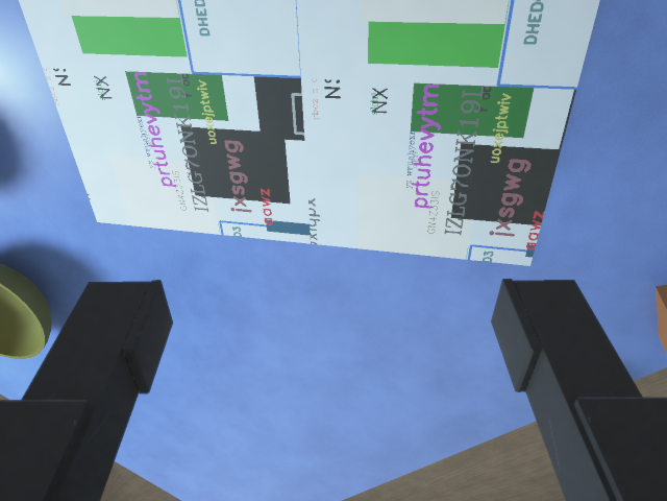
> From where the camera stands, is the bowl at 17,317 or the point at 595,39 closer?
The point at 595,39
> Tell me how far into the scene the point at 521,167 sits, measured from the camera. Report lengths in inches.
10.7 in
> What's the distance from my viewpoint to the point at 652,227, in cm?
27.6 cm
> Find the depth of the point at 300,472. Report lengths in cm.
50.1 cm
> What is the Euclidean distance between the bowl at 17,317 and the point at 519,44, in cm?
44.5 cm
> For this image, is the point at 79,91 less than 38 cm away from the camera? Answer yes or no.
Yes
